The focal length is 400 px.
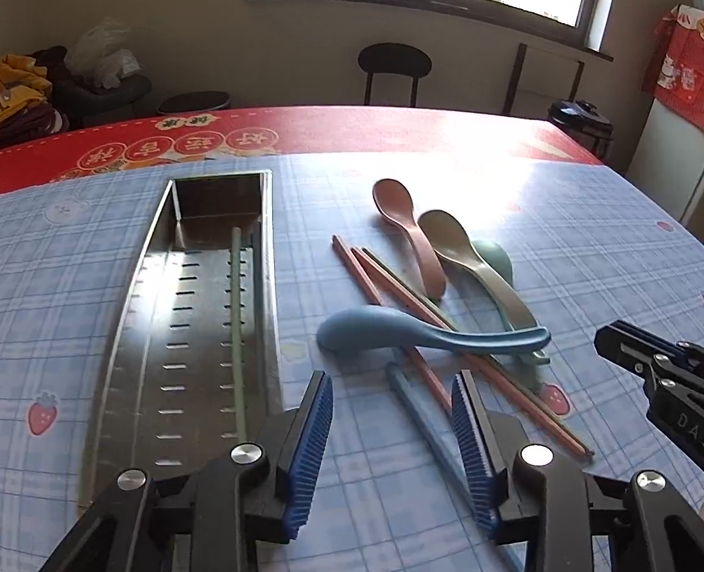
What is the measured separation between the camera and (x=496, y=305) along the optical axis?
28.4 cm

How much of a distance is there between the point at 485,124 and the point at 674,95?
144.8 cm

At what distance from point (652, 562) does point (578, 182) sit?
0.57m

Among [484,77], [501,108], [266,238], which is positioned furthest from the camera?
[501,108]

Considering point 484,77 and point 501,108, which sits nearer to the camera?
point 484,77

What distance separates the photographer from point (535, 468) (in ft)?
0.23

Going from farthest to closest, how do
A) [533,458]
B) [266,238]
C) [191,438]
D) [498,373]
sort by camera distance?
[266,238] > [498,373] > [191,438] > [533,458]

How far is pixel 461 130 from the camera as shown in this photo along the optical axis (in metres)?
0.59

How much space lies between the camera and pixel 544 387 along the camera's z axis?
228 mm

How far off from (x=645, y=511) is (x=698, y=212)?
1.93 m

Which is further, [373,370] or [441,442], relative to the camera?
[373,370]

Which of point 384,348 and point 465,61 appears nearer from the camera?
point 384,348

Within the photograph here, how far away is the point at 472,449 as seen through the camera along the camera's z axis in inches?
3.42

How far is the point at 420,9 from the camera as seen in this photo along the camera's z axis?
1112 mm

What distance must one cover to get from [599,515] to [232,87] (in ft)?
4.53

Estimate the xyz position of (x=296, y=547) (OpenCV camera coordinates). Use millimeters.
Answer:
(-28, 120, 152)

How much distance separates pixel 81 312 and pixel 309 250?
7.46 inches

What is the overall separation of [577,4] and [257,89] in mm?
1504

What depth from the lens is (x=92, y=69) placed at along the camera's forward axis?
80.8 cm

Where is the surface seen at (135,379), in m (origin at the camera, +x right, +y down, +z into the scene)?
(-0.129, 0.055, 0.204)

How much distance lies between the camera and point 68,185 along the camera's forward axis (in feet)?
1.25

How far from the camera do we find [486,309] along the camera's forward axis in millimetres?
281

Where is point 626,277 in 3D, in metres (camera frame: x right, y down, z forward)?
(0.272, -0.007, 0.326)
